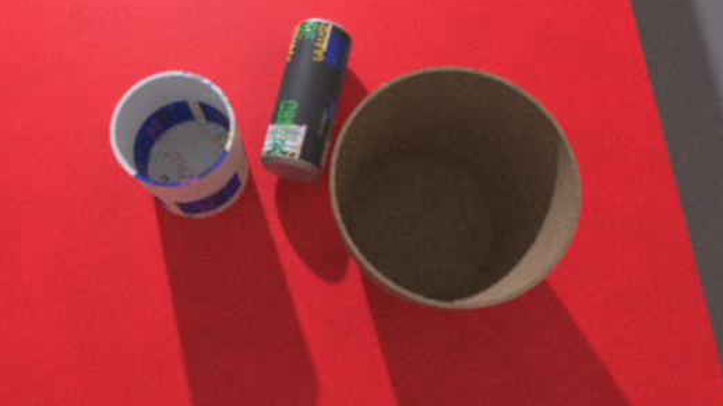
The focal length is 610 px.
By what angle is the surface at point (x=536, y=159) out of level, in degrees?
84°
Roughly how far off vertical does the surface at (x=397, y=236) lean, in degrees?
90°
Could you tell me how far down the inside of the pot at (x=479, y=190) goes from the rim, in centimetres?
13.2 centimetres
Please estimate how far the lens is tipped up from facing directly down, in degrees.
15°
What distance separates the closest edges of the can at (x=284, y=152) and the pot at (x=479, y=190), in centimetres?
2.5 centimetres
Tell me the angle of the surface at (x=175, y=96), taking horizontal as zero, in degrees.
90°
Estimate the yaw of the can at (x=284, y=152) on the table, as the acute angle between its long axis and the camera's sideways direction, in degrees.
78°
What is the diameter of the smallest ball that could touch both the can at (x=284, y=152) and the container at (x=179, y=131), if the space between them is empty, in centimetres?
1.2 centimetres
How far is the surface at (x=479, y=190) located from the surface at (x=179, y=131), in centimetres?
26.9 centimetres
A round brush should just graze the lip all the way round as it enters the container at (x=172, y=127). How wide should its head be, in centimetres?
8.3 centimetres
